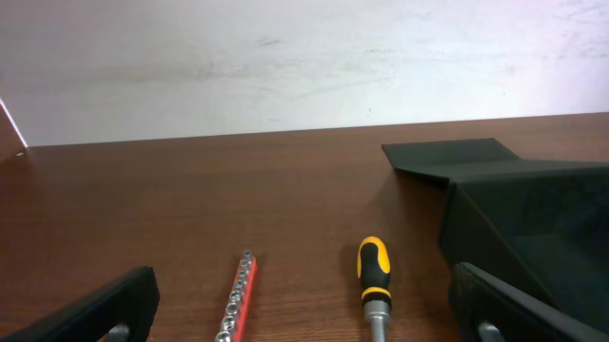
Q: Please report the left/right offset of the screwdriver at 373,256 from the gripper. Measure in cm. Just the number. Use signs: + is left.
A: -6.4
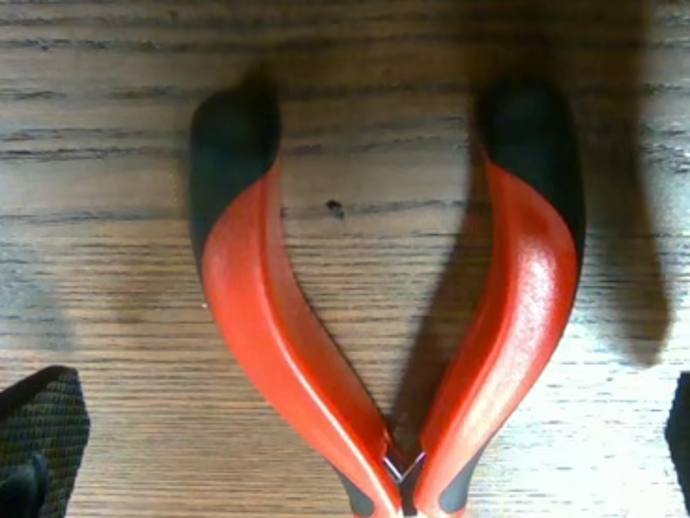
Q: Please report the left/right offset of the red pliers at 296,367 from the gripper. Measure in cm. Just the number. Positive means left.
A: 1.1
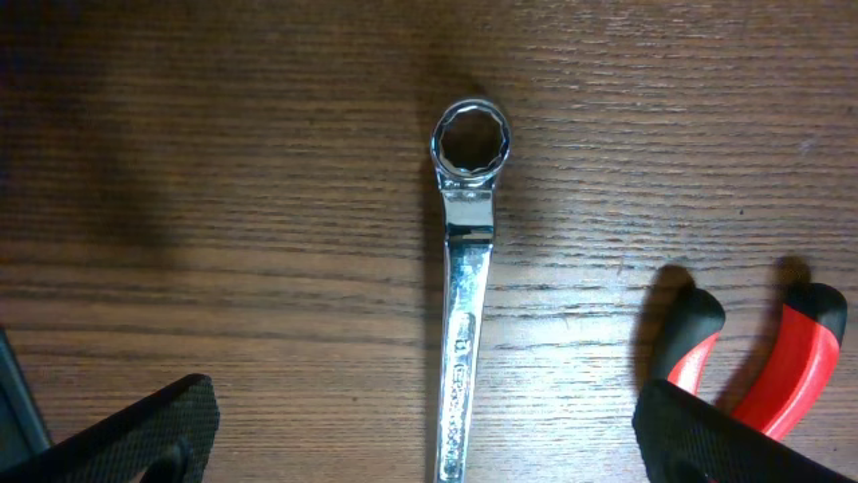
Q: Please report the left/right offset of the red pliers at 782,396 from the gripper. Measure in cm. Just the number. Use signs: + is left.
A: -10.9
